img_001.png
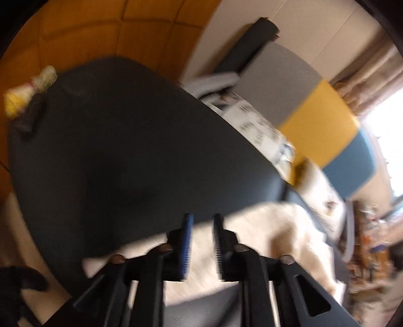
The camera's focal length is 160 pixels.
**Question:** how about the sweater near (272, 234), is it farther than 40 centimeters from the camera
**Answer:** Nope.

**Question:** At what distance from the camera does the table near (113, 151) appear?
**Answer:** From the viewpoint of this photo, the table near (113, 151) is 26.9 centimeters away.

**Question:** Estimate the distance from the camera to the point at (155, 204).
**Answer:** The distance from the camera to the point at (155, 204) comes out to 25.7 centimeters.

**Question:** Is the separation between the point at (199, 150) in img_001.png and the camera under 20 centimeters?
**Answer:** Nope.

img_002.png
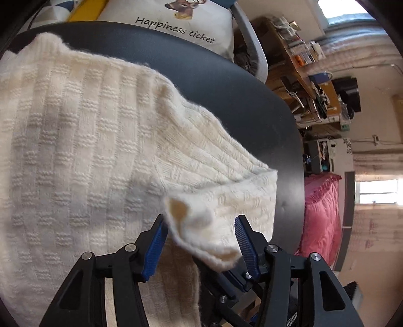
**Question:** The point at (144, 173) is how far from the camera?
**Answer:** The estimated depth of the point at (144, 173) from the camera is 14.4 centimeters.

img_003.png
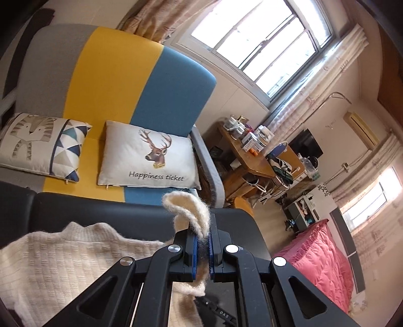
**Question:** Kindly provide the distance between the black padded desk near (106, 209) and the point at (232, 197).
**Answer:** The distance from the black padded desk near (106, 209) to the point at (232, 197) is 113.0 centimeters.

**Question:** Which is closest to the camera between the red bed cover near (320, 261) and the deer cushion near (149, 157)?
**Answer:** Between the red bed cover near (320, 261) and the deer cushion near (149, 157), the one that comes first in depth is the deer cushion.

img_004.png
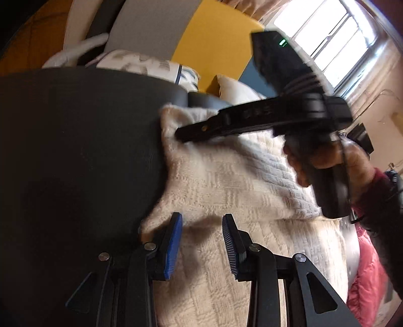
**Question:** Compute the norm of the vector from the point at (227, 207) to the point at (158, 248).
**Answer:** The straight-line distance between the point at (227, 207) and the point at (158, 248) is 9.8 centimeters.

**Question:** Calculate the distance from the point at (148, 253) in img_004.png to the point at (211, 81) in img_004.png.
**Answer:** The point at (148, 253) in img_004.png and the point at (211, 81) in img_004.png sit about 86.6 centimeters from each other.

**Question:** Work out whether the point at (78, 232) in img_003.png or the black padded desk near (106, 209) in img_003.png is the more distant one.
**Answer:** For the point at (78, 232) in img_003.png versus the black padded desk near (106, 209) in img_003.png, the deeper object is the black padded desk near (106, 209) in img_003.png.

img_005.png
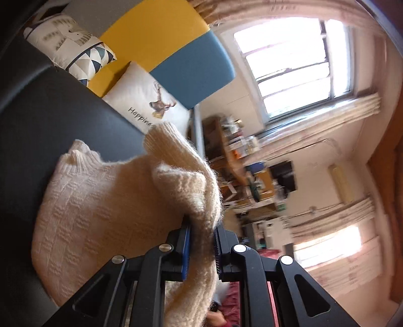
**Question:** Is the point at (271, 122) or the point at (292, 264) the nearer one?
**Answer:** Between the point at (271, 122) and the point at (292, 264), the one more in the foreground is the point at (292, 264).

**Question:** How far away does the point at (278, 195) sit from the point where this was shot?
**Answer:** The point at (278, 195) lies at roughly 221.9 centimeters from the camera.

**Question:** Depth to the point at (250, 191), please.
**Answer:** The point at (250, 191) has a depth from the camera of 177.2 centimeters.

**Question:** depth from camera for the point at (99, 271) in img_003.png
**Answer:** Seen from the camera, the point at (99, 271) in img_003.png lies at a depth of 23.7 centimeters.

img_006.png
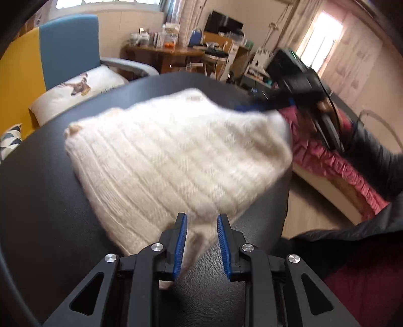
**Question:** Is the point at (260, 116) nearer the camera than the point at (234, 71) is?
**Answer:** Yep.

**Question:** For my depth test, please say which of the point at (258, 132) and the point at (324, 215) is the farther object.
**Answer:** Checking the point at (258, 132) against the point at (324, 215), the farther from the camera turns out to be the point at (324, 215).

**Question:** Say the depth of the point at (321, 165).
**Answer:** The camera sees the point at (321, 165) at a depth of 84.1 centimeters.

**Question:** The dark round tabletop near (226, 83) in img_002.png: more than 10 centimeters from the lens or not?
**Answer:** Yep.

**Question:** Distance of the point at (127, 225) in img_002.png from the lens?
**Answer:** The point at (127, 225) in img_002.png is at a depth of 12.9 centimeters.

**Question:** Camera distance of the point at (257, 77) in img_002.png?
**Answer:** Along the camera's viewing axis, the point at (257, 77) in img_002.png is 39.5 centimeters out.

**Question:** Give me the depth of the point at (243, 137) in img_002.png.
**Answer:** The point at (243, 137) in img_002.png appears at a camera distance of 25.4 centimeters.

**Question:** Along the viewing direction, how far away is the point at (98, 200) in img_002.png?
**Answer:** The distance from the camera to the point at (98, 200) in img_002.png comes out to 11.5 centimeters.

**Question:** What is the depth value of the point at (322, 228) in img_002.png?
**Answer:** Relative to the camera, the point at (322, 228) in img_002.png sits at a depth of 71.7 centimeters.

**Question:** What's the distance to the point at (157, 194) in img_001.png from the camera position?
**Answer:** Seen from the camera, the point at (157, 194) in img_001.png lies at a depth of 26.6 centimeters.

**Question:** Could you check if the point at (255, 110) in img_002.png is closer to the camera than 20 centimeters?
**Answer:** Nope.

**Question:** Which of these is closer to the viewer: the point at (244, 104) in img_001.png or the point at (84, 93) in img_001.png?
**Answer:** Out of the point at (244, 104) in img_001.png and the point at (84, 93) in img_001.png, closest to the camera is the point at (84, 93) in img_001.png.

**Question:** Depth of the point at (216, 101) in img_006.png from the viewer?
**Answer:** Looking through the camera, the point at (216, 101) in img_006.png is about 44.7 centimeters away.

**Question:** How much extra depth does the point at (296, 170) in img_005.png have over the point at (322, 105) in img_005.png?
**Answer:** The extra depth of the point at (296, 170) in img_005.png over the point at (322, 105) in img_005.png is 98.2 centimeters.

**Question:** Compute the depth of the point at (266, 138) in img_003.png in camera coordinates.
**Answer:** The point at (266, 138) in img_003.png is at a depth of 134.7 centimeters.

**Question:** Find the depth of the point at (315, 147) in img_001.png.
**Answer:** The photo places the point at (315, 147) in img_001.png at a depth of 77.1 centimeters.

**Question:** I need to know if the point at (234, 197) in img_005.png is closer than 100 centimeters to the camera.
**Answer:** Nope.

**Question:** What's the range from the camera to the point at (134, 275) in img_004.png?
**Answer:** The estimated depth of the point at (134, 275) in img_004.png from the camera is 6.1 centimeters.

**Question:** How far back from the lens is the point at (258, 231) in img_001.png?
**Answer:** Along the camera's viewing axis, the point at (258, 231) in img_001.png is 29.2 centimeters out.

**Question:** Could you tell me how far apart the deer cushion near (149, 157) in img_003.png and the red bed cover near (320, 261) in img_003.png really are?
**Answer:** Straight-line distance, the deer cushion near (149, 157) in img_003.png to the red bed cover near (320, 261) in img_003.png: 152.7 centimeters.

